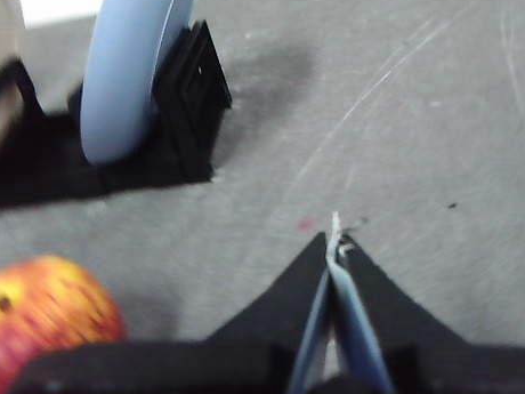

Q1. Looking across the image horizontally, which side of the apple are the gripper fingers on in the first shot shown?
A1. Right.

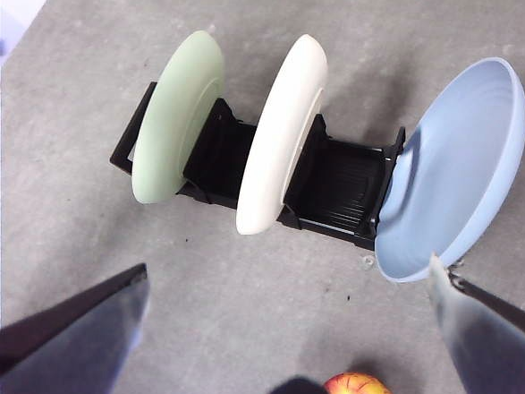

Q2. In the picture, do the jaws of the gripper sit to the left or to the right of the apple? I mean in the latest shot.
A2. Left.

